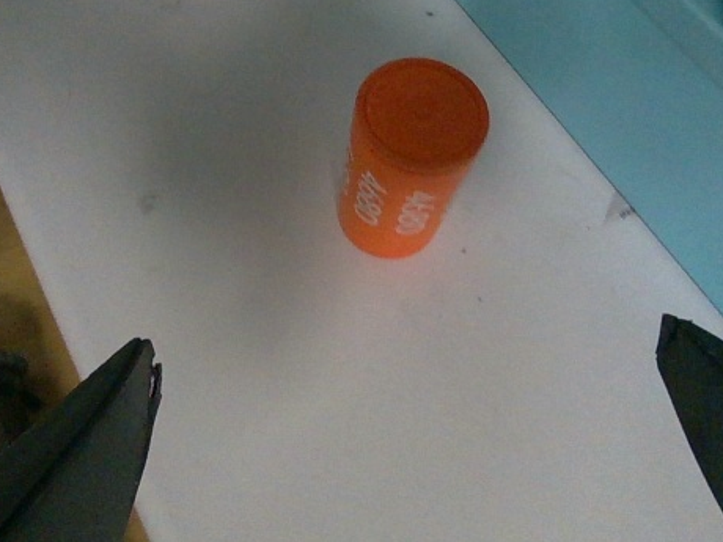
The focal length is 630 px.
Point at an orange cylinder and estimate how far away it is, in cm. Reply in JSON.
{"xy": [422, 121], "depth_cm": 20.7}
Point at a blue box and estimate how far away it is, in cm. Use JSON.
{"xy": [646, 63], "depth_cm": 23.5}
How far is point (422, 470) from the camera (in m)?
0.233
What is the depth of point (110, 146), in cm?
28.2
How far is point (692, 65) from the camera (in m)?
0.216
